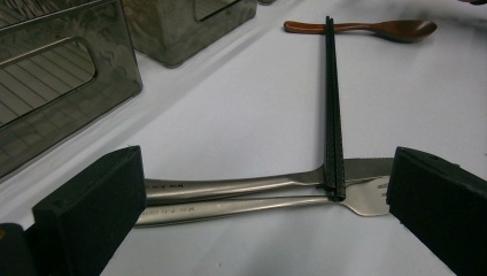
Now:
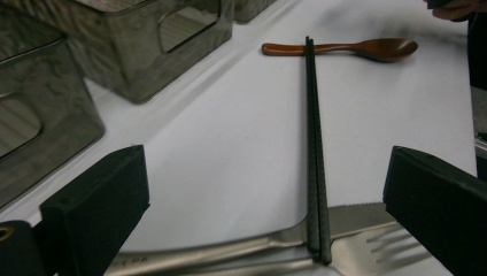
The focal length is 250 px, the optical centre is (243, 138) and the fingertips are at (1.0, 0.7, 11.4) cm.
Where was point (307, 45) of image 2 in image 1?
[327, 23]
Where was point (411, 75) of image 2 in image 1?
[429, 54]
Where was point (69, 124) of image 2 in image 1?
[113, 78]
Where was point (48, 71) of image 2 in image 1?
[104, 25]
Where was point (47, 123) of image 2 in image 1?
[99, 71]
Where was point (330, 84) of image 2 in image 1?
[348, 59]
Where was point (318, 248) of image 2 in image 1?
[334, 187]
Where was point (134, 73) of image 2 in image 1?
[170, 40]
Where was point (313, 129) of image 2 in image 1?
[331, 96]
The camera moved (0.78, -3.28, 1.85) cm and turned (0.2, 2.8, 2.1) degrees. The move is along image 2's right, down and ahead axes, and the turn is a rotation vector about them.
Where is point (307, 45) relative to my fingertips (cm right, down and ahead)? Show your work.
Same point in image 1: (327, 23)
Lens distortion: small
Corrected for the turn = (327, 23) rotated by (-0.2, -2.8, -2.1) degrees = (309, 23)
Disparity in y = 23 - 45 = -22 px
Pixels from centre = 23 - 138 = -115 px
Depth = (focal length · move down - pixels from centre · move ahead) / disparity = (250 · (-3.28) - (-115) · 1.85) / (-22) = (-820 - (-212.75)) / (-22) = -607.25 / (-22) = 27.6 cm
Right of the camera = (x - centre x) · depth / focal length = (307 - 243) · 27.6 / 250 = 7.1 cm
Down from the camera = (y - centre y) · depth / focal length = (45 - 138) · 27.6 / 250 = -10.3 cm
From the fingertips = (right, down, depth) - fingertips = (7.1, -10.3, 27.6) - (1.0, 0.7, 11.4) = (6.1, -11.0, 16.2) cm
If I closed now, would that point be between the fingertips? no
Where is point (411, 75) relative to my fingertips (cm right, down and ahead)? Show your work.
Same point in image 1: (429, 54)
Lens distortion: small
Corrected for the turn = (429, 54) rotated by (-0.2, -2.8, -2.1) degrees = (407, 51)
Disparity in y = 51 - 75 = -24 px
Pixels from centre = 51 - 138 = -87 px
Depth = (focal length · move down - pixels from centre · move ahead) / disparity = (250 · (-3.28) - (-87) · 1.85) / (-24) = (-820 - (-160.95)) / (-24) = -659.05 / (-24) = 27.5 cm
Right of the camera ≈ 18.7 cm
Down from the camera ≈ -7.0 cm
From the fingertips = (right, down, depth) - fingertips = (18.7, -7.0, 27.5) - (1.0, 0.7, 11.4) = (17.7, -7.7, 16.1) cm
If I closed now, would that point be between the fingertips? no
